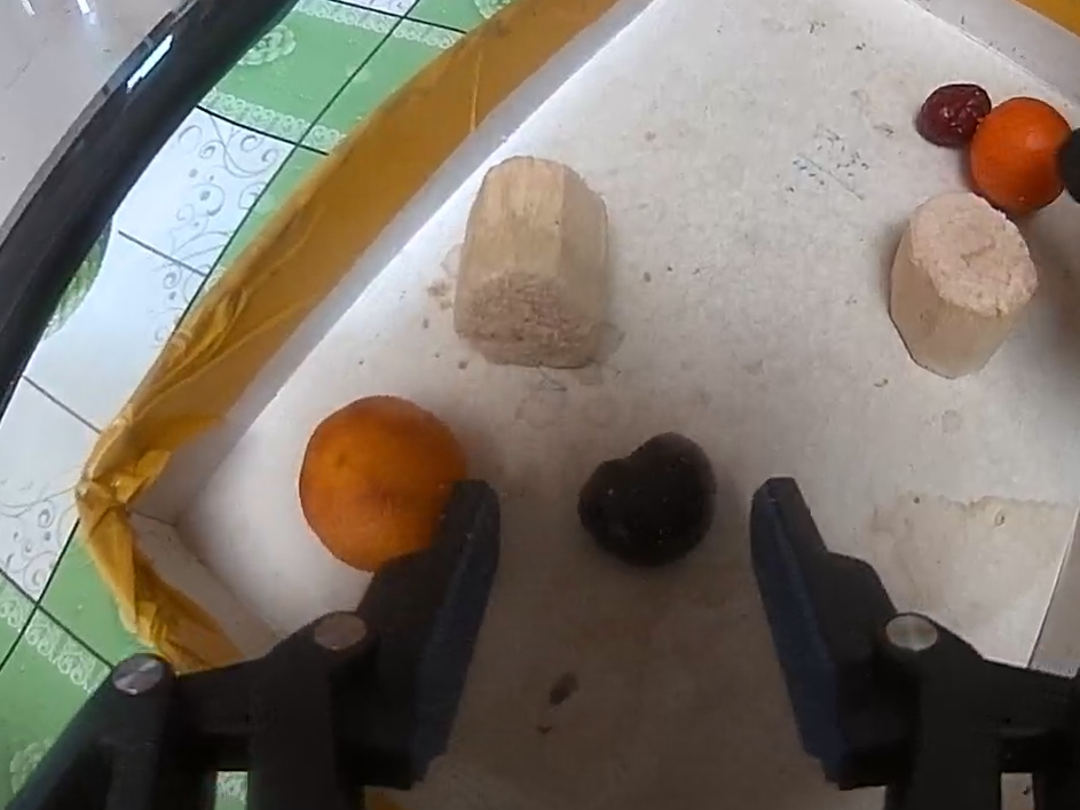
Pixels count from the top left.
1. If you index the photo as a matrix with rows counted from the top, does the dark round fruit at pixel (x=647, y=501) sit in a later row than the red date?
yes
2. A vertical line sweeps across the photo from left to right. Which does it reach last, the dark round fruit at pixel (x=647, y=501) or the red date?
the red date
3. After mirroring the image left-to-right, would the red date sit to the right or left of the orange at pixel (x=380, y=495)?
left
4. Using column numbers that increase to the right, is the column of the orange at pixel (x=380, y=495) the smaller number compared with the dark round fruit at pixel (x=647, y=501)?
yes
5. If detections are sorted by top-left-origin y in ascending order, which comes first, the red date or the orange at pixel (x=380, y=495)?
the red date
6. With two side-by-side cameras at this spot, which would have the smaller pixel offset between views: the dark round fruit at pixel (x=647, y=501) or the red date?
the red date
